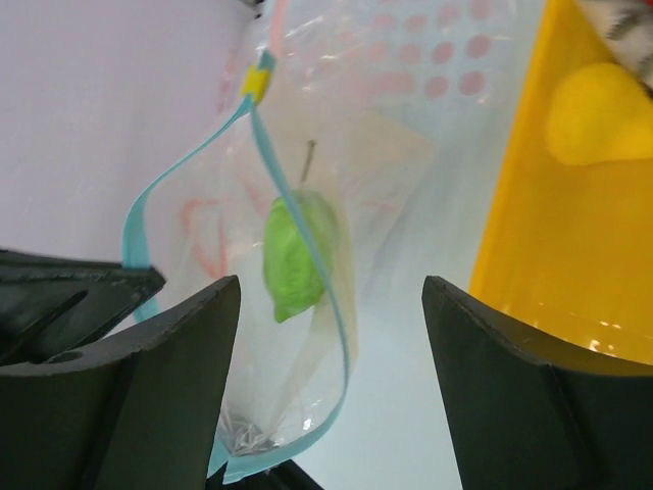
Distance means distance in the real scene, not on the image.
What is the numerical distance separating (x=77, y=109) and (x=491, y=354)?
0.701 metres

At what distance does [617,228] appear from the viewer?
335 mm

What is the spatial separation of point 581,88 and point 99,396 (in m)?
0.389

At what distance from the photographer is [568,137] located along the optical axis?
1.164ft

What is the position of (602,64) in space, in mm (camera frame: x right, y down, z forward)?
(206, -150, 314)

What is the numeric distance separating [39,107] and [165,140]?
0.188 metres

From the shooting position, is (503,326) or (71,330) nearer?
(503,326)

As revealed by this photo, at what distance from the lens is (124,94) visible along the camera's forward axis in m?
0.632

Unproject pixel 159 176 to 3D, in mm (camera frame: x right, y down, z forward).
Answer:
(-312, -135, 685)

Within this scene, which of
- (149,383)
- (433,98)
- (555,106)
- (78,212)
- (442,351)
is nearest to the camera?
(149,383)

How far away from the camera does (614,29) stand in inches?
11.69

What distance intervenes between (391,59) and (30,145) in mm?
519

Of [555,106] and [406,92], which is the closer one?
[555,106]

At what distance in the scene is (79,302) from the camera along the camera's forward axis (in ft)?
0.647

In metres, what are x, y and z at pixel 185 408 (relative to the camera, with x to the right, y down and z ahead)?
(-0.038, 0.038, 0.099)

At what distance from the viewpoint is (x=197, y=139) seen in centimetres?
74.1

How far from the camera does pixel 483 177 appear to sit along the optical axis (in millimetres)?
422

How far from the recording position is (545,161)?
14.85 inches

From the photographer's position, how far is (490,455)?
9.4 centimetres

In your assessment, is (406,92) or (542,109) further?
(406,92)

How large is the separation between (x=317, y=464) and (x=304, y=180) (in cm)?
36.7

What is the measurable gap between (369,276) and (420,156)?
153 mm

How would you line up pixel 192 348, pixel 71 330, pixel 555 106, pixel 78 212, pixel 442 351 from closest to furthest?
pixel 192 348 → pixel 442 351 → pixel 71 330 → pixel 555 106 → pixel 78 212
